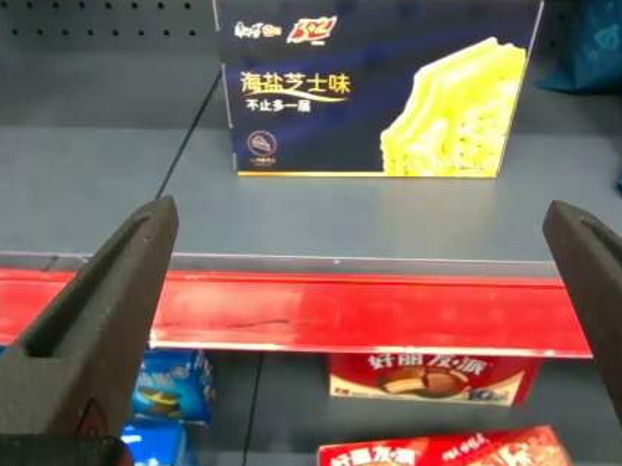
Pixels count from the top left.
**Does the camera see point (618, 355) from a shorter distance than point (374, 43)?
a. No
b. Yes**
b

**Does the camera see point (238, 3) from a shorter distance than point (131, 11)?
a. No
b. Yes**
b

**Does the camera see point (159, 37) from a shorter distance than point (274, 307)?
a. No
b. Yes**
a

